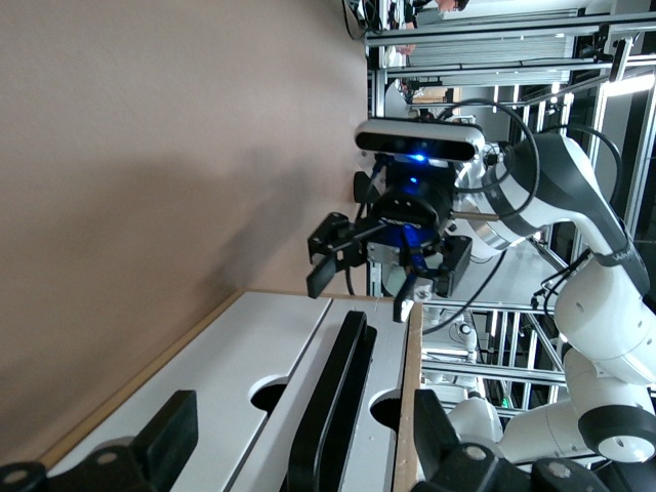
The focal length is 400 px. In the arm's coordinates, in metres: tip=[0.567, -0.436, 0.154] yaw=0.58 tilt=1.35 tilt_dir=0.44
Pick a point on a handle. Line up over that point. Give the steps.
Handle: pixel (331, 404)
Going straight down, the gripper lands at: (7, 363)
Offset right in the picture ~ 0.069 m
Offset up in the picture ~ -0.049 m
Picture right, in the arm's axes = (cos(yaw), sin(yaw)) = (cos(0.58), sin(0.58)) = (0.836, 0.548)
Picture up, in the arm's axes = (-sin(yaw), cos(yaw)) = (-0.548, 0.836)
Move = offset right * picture right + offset up * picture up = 0.069 * (0.836, 0.548) + (-0.049) * (-0.548, 0.836) = (0.085, -0.003) m
New position = tip + move = (0.567, -0.436) + (0.085, -0.003) = (0.652, -0.439) m
Distance to move = sqrt(0.085**2 + (-0.003)**2) = 0.085 m
Already lined up (within 0.02 m)? 0.085 >= 0.02, so no
